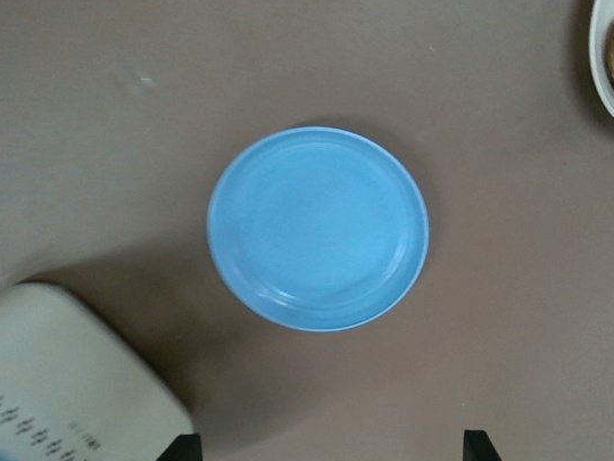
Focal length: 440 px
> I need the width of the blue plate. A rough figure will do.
199 millimeters
